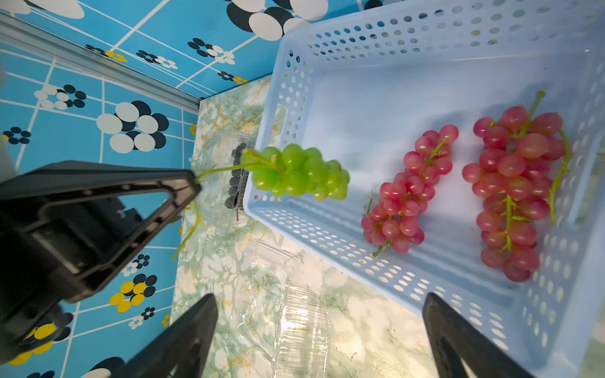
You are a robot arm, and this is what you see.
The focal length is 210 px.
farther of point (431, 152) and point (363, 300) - point (363, 300)
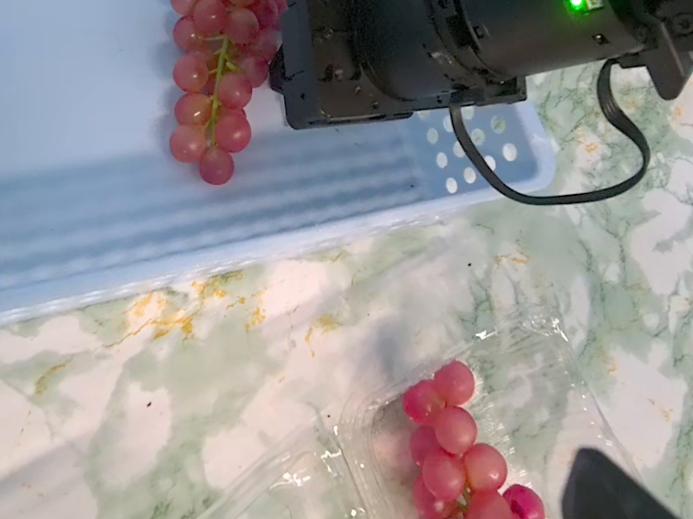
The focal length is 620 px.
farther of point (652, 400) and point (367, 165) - point (652, 400)
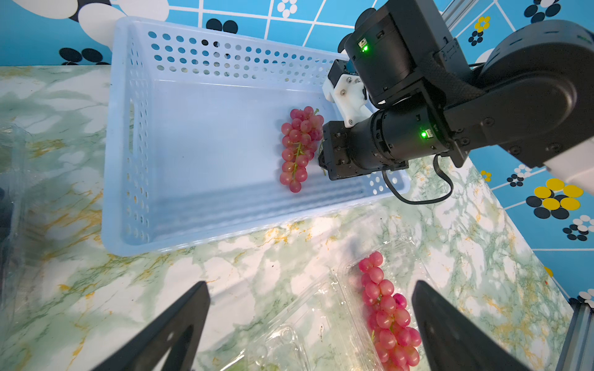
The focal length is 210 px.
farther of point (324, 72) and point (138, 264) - point (324, 72)
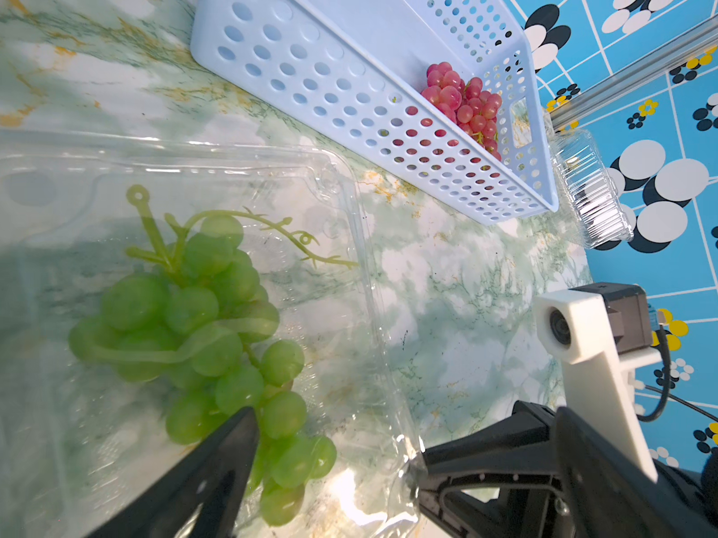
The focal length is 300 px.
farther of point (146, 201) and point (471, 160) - point (471, 160)
